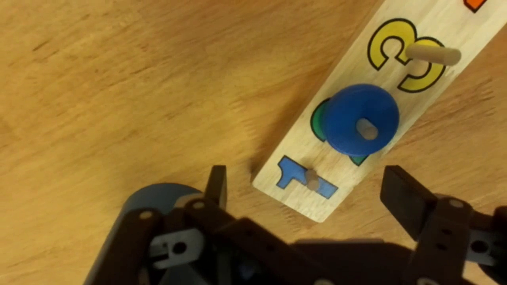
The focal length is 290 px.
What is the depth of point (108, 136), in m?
0.177
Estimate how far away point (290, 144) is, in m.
0.166
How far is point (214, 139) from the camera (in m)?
0.176
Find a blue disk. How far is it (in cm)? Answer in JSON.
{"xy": [345, 119], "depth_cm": 14.3}
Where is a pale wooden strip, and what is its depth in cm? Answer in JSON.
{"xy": [331, 162], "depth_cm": 16.9}
